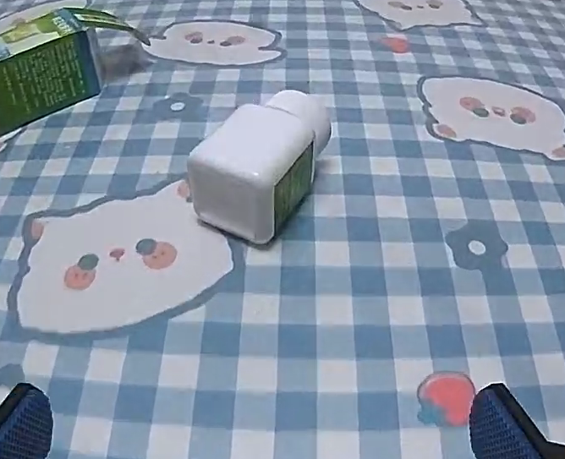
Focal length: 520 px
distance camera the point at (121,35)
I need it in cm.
38 cm
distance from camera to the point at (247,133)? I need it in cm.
22 cm
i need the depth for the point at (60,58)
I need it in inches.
11 in
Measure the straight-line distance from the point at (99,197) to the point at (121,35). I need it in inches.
7 in
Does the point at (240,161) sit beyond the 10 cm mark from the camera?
Yes
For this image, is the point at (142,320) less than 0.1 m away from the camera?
No
